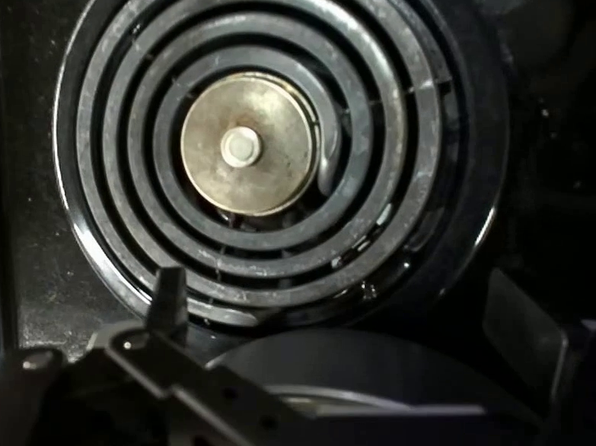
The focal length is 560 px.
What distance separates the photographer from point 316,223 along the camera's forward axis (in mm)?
214

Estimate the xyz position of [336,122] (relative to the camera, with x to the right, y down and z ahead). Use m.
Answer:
(0.014, -0.036, 0.205)

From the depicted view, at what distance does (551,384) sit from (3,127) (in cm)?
23.8

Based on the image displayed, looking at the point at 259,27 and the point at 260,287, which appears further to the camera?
the point at 260,287

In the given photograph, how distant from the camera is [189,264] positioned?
0.756ft

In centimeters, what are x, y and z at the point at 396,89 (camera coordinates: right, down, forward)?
(3.4, -4.7, 20.1)

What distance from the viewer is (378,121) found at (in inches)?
8.14

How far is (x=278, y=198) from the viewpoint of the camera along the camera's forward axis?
21.5cm

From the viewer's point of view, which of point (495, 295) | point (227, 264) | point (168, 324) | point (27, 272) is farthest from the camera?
point (27, 272)

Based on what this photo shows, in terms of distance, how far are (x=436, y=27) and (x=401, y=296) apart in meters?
0.099

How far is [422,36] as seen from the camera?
0.205m

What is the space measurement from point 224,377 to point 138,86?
15.8cm

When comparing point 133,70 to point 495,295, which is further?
point 133,70

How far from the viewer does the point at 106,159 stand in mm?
225

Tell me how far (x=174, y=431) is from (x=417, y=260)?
141mm

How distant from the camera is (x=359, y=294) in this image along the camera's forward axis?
0.222m

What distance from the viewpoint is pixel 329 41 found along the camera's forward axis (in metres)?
0.203

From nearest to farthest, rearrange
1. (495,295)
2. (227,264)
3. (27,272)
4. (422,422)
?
1. (422,422)
2. (495,295)
3. (227,264)
4. (27,272)

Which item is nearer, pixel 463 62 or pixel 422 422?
pixel 422 422

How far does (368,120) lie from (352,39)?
0.029m

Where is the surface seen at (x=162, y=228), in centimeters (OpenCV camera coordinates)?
(-5.6, 0.2, 22.6)

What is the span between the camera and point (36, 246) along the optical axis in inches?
10.01
